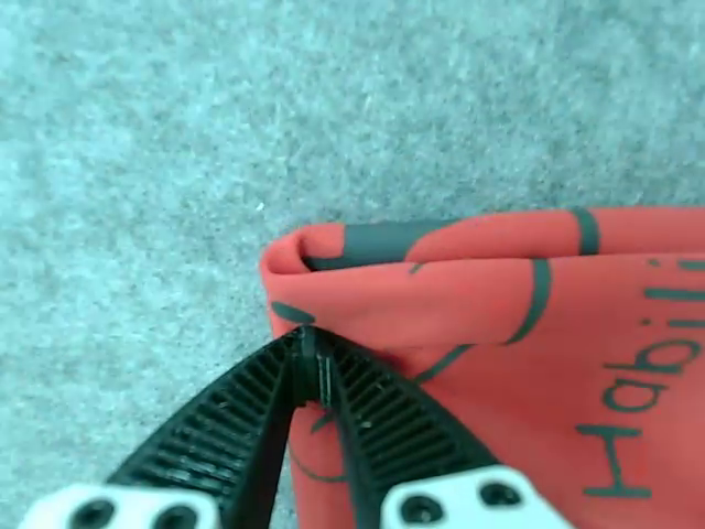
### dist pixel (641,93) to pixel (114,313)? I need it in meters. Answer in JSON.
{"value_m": 0.128}

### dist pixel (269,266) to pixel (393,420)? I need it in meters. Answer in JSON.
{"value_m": 0.042}

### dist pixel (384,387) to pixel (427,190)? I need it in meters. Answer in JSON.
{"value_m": 0.044}

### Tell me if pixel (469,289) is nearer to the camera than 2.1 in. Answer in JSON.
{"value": false}

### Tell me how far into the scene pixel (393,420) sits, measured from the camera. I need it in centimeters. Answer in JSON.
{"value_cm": 9.4}

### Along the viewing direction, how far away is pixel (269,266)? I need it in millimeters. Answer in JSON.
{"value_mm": 110}

